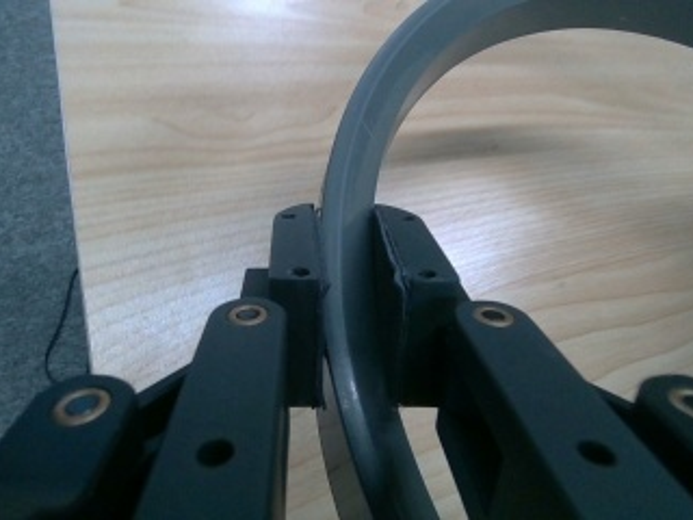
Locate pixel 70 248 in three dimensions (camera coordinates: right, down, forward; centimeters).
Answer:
(-46.1, -2.0, 75.1)

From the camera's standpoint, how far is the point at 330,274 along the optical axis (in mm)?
96

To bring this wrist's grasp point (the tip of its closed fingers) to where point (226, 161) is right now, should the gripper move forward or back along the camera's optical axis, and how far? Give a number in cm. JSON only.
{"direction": "forward", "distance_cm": 7.3}

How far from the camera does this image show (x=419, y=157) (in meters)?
0.21

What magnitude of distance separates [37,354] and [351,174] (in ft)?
2.50

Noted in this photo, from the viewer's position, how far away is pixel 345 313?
0.09 m

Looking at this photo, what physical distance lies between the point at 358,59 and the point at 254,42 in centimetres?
4.9

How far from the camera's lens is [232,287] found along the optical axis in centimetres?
16.3

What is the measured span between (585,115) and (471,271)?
0.12m

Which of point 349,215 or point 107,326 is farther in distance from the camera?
point 107,326

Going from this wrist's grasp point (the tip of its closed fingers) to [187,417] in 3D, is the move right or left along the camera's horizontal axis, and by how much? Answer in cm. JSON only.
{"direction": "left", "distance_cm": 1.7}

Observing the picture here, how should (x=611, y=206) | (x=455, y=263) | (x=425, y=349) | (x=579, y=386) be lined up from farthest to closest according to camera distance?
1. (x=611, y=206)
2. (x=455, y=263)
3. (x=425, y=349)
4. (x=579, y=386)

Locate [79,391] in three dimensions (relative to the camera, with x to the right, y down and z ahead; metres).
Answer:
(-0.035, 0.017, 0.060)

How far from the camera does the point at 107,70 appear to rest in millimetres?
181

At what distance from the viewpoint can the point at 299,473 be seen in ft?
0.48

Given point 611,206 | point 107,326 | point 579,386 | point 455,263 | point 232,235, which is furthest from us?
point 611,206

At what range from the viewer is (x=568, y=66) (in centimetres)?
26.6

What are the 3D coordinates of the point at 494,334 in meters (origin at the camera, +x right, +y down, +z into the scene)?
(0.023, 0.011, 0.074)

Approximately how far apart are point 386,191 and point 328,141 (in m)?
0.03

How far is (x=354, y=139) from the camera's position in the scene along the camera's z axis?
109 mm

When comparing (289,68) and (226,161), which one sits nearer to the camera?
(226,161)

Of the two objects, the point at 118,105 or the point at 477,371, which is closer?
the point at 477,371

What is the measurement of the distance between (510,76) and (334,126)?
0.352ft

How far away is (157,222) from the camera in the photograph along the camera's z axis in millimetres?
164

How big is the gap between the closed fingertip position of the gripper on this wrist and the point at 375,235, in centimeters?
1.1

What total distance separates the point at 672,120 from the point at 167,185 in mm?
274

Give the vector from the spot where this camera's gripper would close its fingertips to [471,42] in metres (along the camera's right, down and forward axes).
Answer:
(0.040, -0.061, 0.035)
